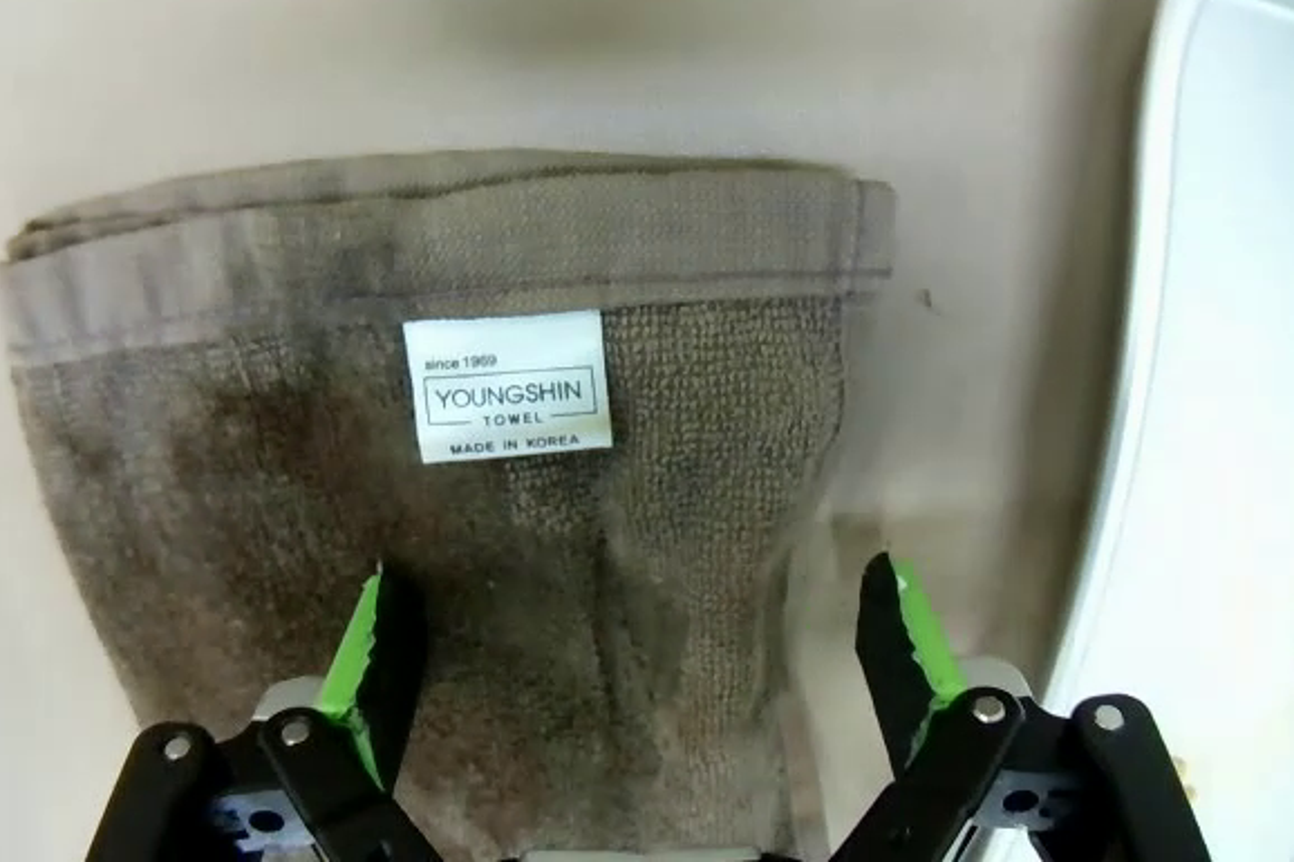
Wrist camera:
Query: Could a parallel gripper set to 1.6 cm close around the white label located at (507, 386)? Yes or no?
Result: no
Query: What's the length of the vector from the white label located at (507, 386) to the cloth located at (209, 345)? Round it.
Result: 5 cm
